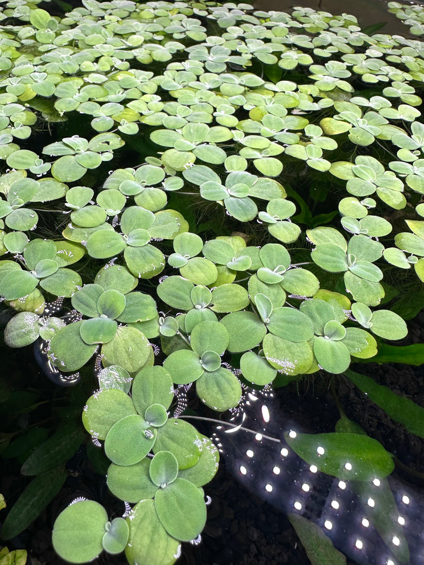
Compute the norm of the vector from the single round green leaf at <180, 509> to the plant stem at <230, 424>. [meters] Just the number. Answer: 0.039
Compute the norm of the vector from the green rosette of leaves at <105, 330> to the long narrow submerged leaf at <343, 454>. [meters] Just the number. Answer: 0.105
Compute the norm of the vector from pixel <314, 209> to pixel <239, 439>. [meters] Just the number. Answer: 0.143
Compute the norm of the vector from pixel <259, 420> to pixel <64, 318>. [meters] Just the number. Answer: 0.092
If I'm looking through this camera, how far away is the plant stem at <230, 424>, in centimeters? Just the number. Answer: 19.4
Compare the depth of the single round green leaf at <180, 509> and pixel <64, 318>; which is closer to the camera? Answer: single round green leaf at <180, 509>
